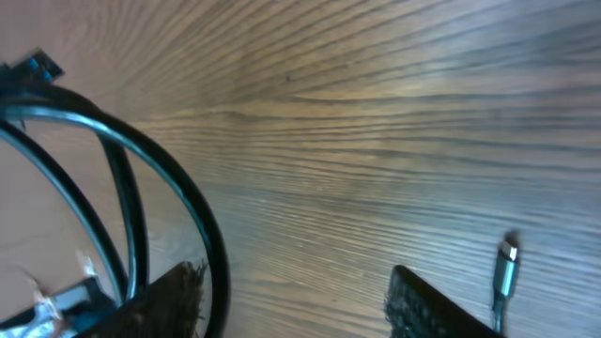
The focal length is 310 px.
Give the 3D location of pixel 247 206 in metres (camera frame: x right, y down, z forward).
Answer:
(-0.046, 0.035, 0.278)

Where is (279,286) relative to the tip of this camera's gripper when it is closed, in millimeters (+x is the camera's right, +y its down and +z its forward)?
(-18, 79, 195)

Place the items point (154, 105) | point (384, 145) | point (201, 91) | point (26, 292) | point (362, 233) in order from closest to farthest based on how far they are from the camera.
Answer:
point (384, 145), point (362, 233), point (201, 91), point (154, 105), point (26, 292)

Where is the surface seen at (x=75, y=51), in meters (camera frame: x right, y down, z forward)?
(-0.290, -0.151, 0.393)

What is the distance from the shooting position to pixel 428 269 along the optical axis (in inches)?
7.37

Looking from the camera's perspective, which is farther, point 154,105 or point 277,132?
point 154,105

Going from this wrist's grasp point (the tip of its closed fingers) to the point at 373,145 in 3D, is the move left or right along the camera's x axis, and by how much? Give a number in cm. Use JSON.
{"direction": "right", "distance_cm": 4.5}

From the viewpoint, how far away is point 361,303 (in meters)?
0.232

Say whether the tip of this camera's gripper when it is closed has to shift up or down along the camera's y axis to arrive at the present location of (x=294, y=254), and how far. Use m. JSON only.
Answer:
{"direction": "down", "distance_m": 0.040}

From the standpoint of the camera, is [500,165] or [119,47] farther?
[119,47]

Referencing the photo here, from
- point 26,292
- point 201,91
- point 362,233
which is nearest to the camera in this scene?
point 362,233

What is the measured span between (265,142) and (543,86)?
16.9cm

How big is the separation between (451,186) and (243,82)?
15.8cm

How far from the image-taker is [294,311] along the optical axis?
0.289m

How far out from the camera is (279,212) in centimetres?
25.4

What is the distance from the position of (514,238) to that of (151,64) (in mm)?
320

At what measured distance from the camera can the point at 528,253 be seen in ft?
0.494

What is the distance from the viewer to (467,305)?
7.06 inches

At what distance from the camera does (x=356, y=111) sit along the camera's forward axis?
18.1 cm

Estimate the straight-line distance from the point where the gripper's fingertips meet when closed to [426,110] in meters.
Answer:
0.112

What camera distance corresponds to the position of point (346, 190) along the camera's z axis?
20.5 cm

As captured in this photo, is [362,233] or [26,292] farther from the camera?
[26,292]

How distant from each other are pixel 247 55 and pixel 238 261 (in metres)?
0.207

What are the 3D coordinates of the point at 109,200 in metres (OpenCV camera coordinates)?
(-0.317, 0.056, 0.509)

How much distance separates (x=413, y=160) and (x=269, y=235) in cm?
15.1

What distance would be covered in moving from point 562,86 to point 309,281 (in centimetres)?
21.3

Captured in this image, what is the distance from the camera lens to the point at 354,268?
224 millimetres
